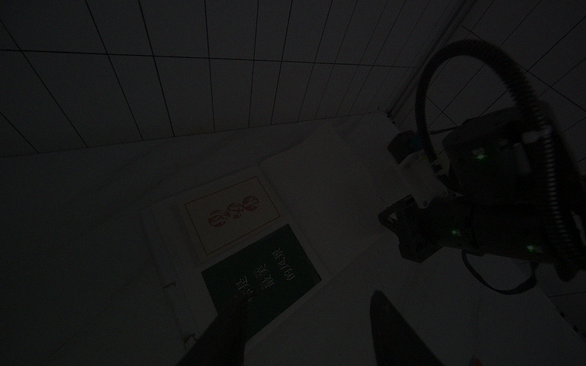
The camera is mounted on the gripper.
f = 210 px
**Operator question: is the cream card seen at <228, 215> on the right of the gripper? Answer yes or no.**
no

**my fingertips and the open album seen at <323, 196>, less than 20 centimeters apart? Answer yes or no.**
no

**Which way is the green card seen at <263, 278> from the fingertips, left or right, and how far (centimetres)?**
left 5.5

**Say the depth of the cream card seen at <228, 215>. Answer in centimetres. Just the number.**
33.1

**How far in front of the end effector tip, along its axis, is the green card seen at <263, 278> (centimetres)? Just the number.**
14.4

